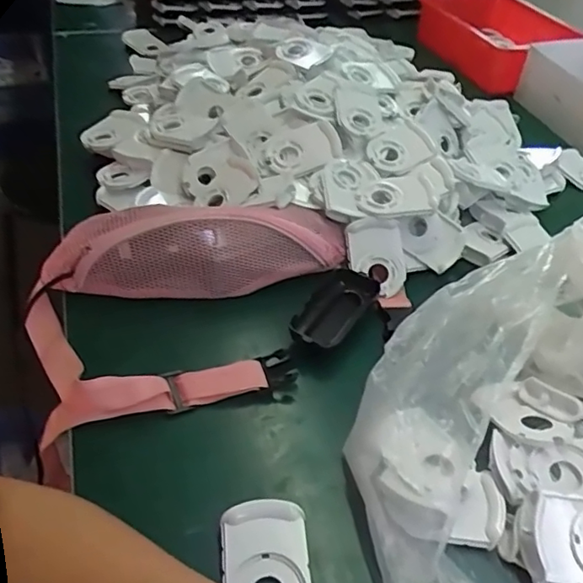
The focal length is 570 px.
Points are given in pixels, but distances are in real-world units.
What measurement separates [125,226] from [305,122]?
25.3 cm

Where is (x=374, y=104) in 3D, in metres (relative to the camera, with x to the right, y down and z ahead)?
(0.101, -0.229, 0.695)

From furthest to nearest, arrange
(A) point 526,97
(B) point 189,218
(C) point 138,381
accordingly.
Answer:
(A) point 526,97 → (B) point 189,218 → (C) point 138,381

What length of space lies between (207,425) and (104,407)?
83 millimetres

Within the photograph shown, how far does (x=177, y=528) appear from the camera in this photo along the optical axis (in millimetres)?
398

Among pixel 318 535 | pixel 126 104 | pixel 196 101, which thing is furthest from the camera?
pixel 126 104

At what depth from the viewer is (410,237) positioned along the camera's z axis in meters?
0.609

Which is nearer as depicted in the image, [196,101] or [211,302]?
[211,302]

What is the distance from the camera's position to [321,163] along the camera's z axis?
62.4cm

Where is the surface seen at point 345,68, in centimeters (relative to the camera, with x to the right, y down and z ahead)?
(7.1, -29.0, 74.1)

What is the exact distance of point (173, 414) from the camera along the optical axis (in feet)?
1.524

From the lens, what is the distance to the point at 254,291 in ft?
1.859

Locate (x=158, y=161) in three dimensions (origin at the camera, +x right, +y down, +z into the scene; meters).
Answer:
(-0.154, -0.151, 0.659)

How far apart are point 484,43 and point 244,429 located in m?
0.877

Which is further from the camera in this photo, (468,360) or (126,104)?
(126,104)

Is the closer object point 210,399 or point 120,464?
point 120,464

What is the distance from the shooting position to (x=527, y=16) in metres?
1.250

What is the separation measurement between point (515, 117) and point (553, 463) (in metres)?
0.623

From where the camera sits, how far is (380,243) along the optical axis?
59.3 centimetres

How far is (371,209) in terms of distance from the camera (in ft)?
1.969

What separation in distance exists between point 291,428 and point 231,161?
0.321 metres

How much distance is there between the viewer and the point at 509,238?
67.2 centimetres

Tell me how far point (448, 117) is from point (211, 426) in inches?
20.62
